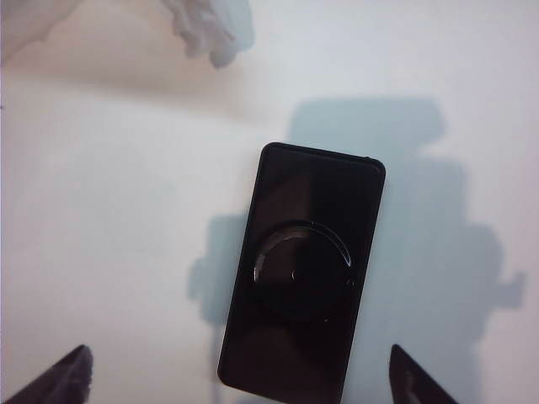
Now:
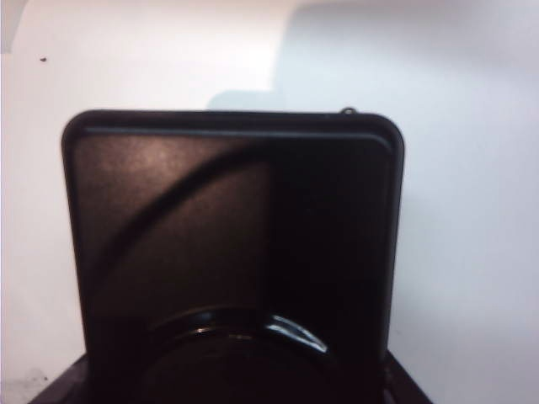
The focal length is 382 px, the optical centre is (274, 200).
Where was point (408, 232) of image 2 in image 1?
[202, 200]
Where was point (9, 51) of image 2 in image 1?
out of view
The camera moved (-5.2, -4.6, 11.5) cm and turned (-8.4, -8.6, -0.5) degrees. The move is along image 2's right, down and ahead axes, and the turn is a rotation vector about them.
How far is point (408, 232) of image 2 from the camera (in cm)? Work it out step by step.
Match in image 1: (202, 200)
Lens distortion: small
With the camera's turn undone = (202, 200) rotated by (8.4, 8.6, 0.5) degrees = (260, 144)
Disparity in x = 260 − 408 = -148 px
Pixels from centre = 260 − 274 = -14 px
Depth = (focal length × move right − pixels from centre × move ahead) ÷ disparity = (382 × (-5.2) − (-14) × 11.5) ÷ (-148) = (-1986.4 − (-161)) ÷ (-148) = -1825.4 ÷ (-148) = 12.3 cm
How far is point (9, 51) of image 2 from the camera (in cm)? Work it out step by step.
Match in image 1: out of view, so can't triangulate
Depth ≈ 16.5 cm
